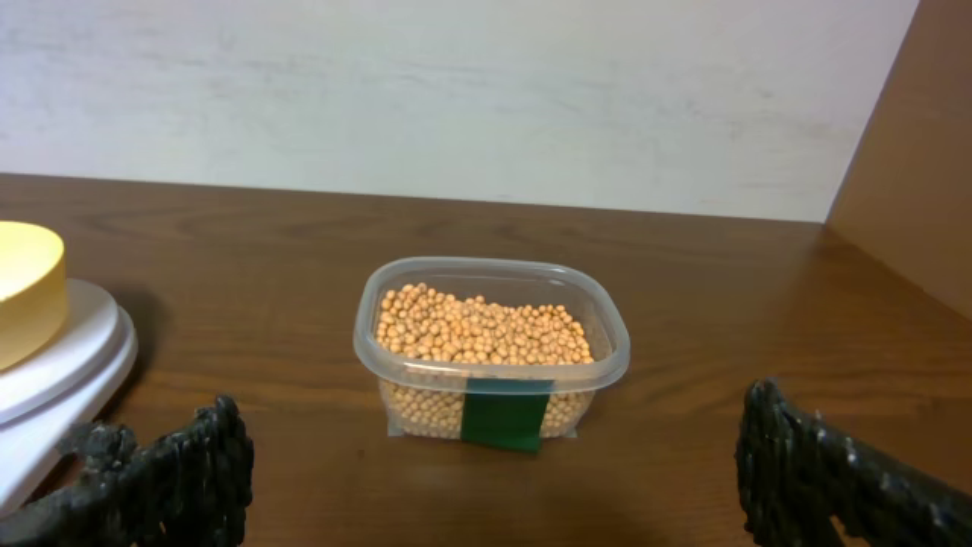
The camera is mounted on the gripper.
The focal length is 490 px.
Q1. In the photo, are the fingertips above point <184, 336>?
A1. no

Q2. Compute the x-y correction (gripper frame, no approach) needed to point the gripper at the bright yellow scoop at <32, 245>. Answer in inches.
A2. 10.7 inches left, 1.5 inches down

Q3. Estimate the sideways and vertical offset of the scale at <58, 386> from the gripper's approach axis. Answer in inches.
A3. 9.1 inches left, 3.8 inches down

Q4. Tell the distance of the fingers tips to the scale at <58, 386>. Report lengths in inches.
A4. 11.4 inches

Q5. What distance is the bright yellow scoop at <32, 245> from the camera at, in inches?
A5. 11.6 inches

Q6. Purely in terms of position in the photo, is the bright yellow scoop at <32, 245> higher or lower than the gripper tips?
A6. higher

